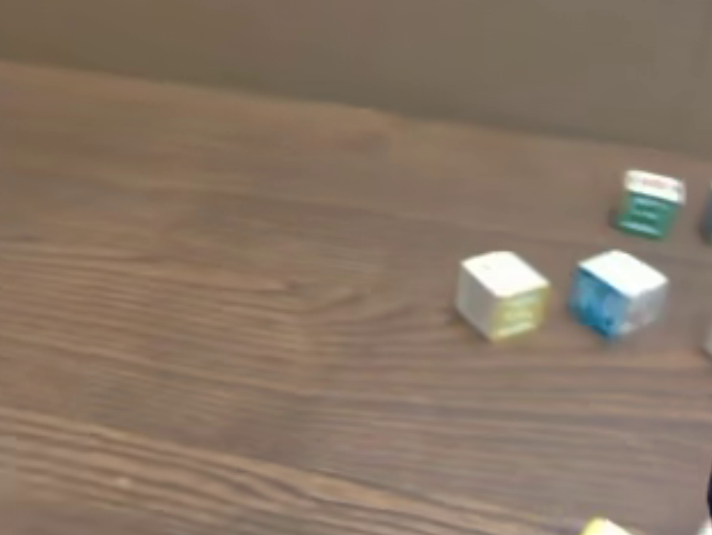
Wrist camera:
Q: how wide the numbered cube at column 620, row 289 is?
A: 0.048 m
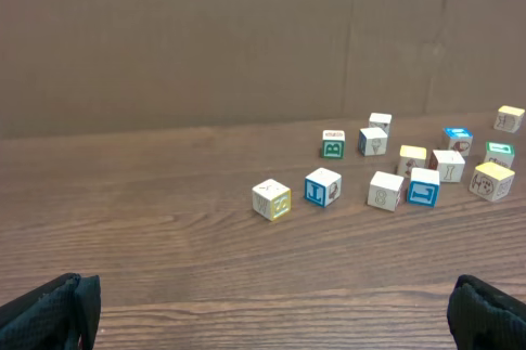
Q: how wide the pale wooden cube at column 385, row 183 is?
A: 0.033 m
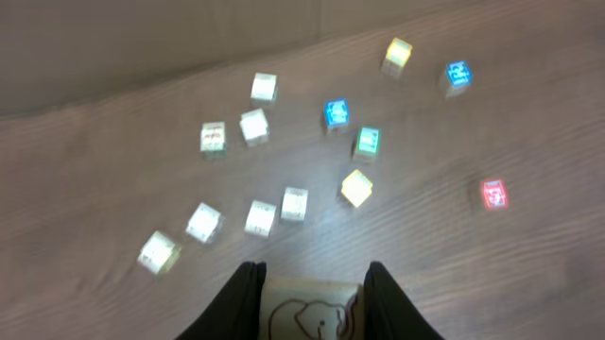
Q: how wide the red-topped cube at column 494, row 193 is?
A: 0.032 m
